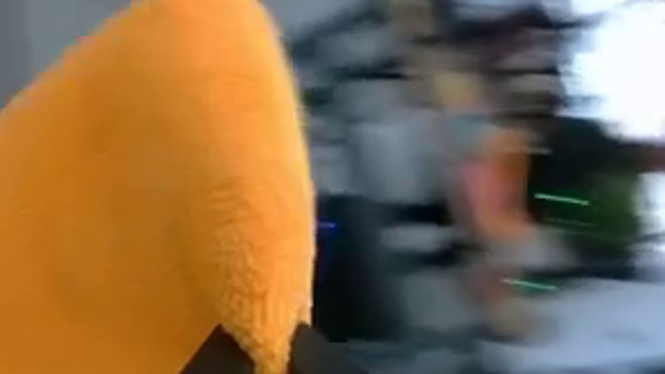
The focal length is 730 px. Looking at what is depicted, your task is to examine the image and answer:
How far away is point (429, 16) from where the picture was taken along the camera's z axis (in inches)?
112.14

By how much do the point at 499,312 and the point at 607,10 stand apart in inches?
50.31

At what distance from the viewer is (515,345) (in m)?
2.71

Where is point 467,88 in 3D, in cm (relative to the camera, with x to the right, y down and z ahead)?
(46.9, -34.9, 280.4)

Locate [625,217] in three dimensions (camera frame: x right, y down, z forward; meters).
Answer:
(0.954, 0.108, 2.662)

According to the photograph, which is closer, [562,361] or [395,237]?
[395,237]

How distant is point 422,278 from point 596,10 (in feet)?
4.26

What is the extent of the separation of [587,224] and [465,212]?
40.6 centimetres

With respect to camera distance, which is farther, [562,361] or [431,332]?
[562,361]

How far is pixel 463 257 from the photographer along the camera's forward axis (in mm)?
2627

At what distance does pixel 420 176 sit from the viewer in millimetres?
2807

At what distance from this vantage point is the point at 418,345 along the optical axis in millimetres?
2434

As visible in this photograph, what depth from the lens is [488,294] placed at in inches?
102.90

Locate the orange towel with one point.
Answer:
(98,248)

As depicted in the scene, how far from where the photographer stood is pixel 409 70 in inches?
111.61

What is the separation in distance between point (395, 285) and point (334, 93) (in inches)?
34.32

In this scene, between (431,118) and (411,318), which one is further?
(431,118)

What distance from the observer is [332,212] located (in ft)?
7.53
